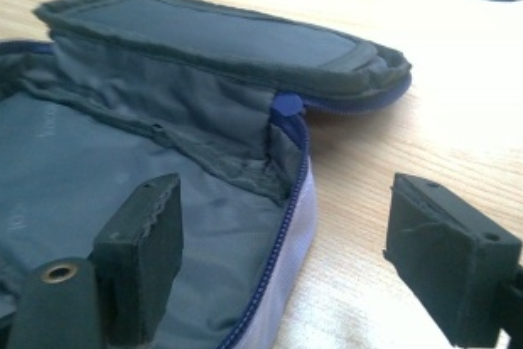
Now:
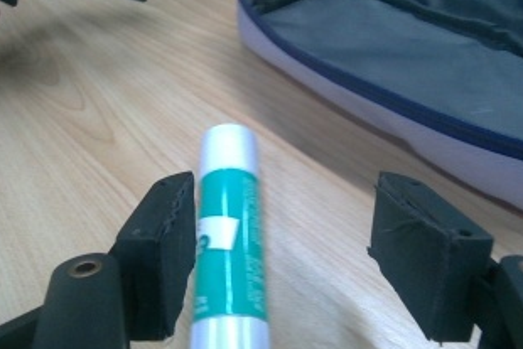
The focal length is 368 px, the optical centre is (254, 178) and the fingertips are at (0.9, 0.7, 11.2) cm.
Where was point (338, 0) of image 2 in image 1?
[15, 110]
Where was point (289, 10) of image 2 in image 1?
out of view
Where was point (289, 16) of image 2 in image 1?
out of view
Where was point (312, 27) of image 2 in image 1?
out of view
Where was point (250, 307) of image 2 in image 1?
out of view
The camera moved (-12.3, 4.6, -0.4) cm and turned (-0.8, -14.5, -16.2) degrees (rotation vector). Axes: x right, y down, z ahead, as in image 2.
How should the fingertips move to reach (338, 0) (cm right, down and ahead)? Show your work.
Match in image 1: (15, 110)
Lens distortion: small
Without the rotation = (15, 110) rotated by (0.8, 14.5, 16.2) degrees = (154, 67)
Shift in x = 154 - 338 = -184 px
Pixels from centre = 154 - 254 = -100 px
Depth = (focal length × move right - pixels from centre × move ahead) / shift = (368 × (-12.3) - (-100) × (-0.4)) / (-184) = (-4526.4 - 40) / (-184) = -4566.4 / (-184) = 24.8 cm
Right of the camera = (x - centre x) × depth / focal length = (338 - 254) × 24.8 / 368 = 5.7 cm
Down from the camera = (y - centre y) × depth / focal length = (0 - 178) × 24.8 / 368 = -12.0 cm
Offset = (right, down, depth) - fingertips = (5.7, -12.0, 24.8) - (0.9, 0.7, 11.2) = (4.8, -12.7, 13.6) cm
Between the fingers? no
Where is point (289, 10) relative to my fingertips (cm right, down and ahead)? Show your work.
Match in image 1: out of view, so can't triangulate
Depth by eye ≈ 24.0 cm
Right of the camera = (x - centre x) × depth / focal length = (289 - 254) × 24.0 / 368 = 2.3 cm
Down from the camera = (y - centre y) × depth / focal length = (10 - 178) × 24.0 / 368 = -11.0 cm
Offset = (right, down, depth) - fingertips = (2.3, -11.0, 24.0) - (0.9, 0.7, 11.2) = (1.4, -11.7, 12.8) cm
Between the fingers? no
